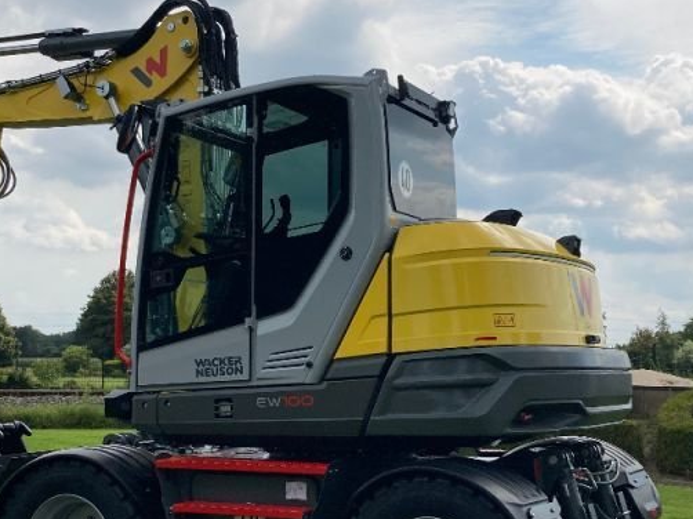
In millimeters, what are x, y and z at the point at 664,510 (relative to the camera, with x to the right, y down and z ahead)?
(3677, 2905, 12270)

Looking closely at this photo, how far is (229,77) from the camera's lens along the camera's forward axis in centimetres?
786

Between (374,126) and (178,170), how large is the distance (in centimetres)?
151

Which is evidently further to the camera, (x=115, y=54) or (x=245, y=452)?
(x=115, y=54)

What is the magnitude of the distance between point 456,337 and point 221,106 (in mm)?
2261

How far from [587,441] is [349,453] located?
71.3 inches

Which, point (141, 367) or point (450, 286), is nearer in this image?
point (450, 286)

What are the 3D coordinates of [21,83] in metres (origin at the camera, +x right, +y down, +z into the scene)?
(-2.61, -1.41, 8.40)

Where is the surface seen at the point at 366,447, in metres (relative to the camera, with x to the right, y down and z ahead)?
(0.12, 1.17, 6.48)

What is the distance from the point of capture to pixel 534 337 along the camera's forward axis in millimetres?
6076

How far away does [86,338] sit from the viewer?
72107 millimetres

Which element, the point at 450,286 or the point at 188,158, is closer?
the point at 450,286

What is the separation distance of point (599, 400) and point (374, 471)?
1460 mm

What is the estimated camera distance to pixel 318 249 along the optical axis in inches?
254

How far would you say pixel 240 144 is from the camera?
269 inches

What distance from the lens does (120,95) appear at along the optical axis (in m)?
8.03

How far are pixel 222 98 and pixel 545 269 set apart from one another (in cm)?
234

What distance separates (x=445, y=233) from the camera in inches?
240

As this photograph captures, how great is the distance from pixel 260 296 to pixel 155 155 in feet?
4.35

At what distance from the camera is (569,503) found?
21.0ft

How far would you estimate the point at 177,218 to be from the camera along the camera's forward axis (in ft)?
23.3
